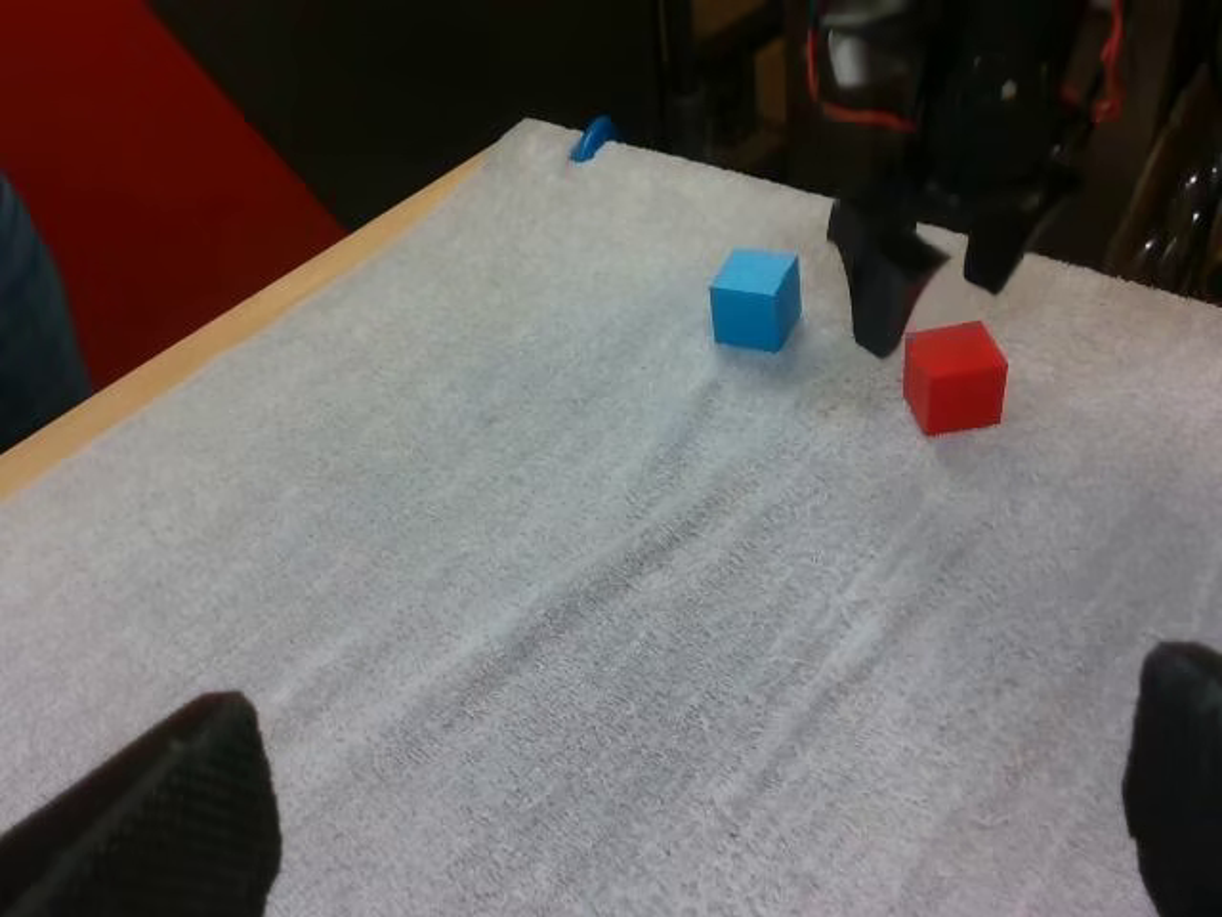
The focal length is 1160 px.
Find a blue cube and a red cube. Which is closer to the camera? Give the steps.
Blue cube: pixel (757, 297), depth ≈ 60.8 cm
Red cube: pixel (957, 363), depth ≈ 55.2 cm
Depths: 55.2 < 60.8
Closer to the camera: red cube
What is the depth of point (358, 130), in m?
1.054
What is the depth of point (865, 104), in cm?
49.9
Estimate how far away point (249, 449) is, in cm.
60.9
